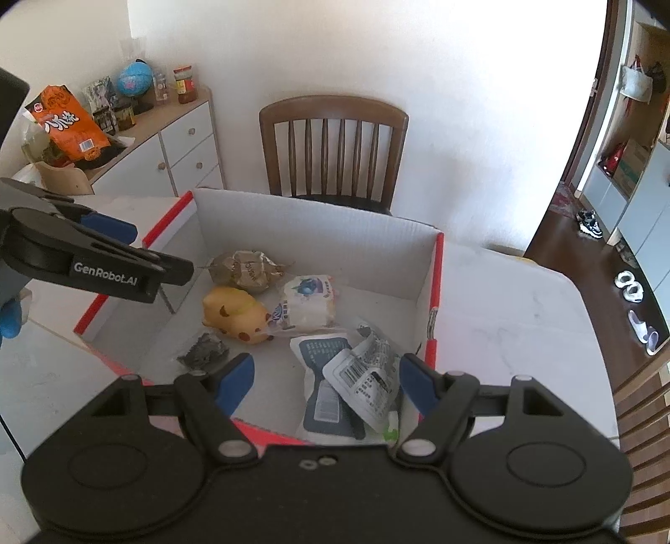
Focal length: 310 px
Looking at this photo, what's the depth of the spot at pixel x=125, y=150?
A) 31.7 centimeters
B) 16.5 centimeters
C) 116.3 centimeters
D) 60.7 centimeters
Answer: D
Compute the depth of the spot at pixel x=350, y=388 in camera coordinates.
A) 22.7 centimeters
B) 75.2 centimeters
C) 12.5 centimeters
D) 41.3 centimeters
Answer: A
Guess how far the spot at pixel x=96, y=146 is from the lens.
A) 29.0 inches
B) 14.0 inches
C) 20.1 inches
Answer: C
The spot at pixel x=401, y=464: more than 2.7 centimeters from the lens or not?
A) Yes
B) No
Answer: A
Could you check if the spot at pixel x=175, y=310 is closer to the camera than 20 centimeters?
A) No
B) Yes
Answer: A
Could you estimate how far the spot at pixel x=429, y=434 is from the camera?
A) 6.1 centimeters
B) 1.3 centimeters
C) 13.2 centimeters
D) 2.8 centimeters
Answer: A
